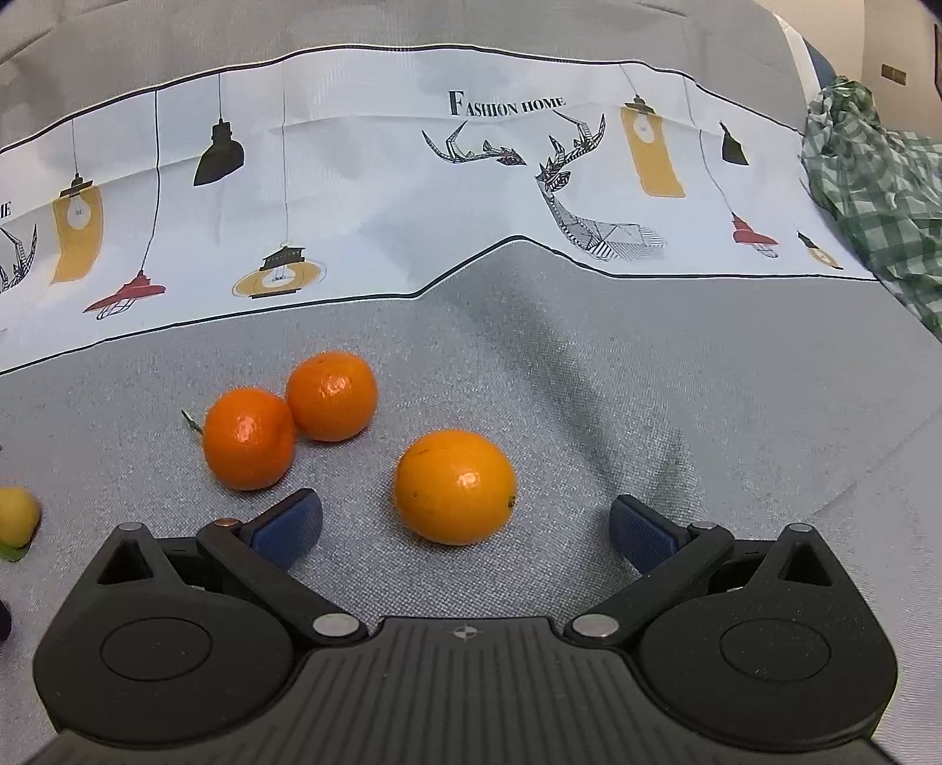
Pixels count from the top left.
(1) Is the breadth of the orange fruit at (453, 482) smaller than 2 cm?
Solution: no
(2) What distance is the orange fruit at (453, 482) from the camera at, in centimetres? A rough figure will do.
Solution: 13
